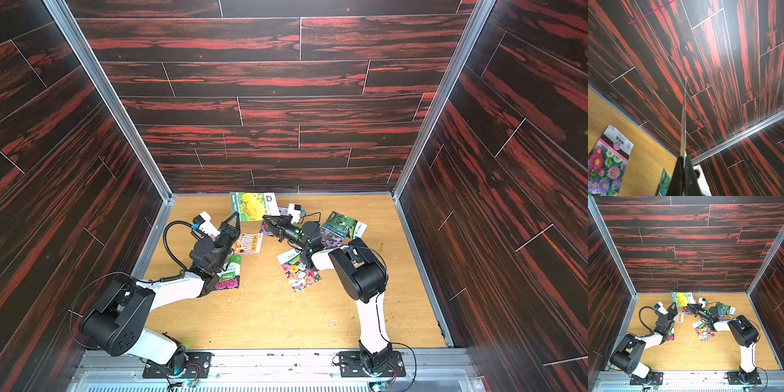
How much distance separates the camera from the aster packet located at (604, 166)? 27.2 centimetres.
distance from camera to the spot at (628, 18)? 29.7 centimetres.
What is the depth value of the spot at (622, 77)? 37.7 centimetres.
Order the spot at (675, 145) and the spot at (643, 71) by distance to the camera: which is closest? The spot at (643, 71).
How far off is the spot at (727, 76) from whoever took this picture? 49.0 centimetres.
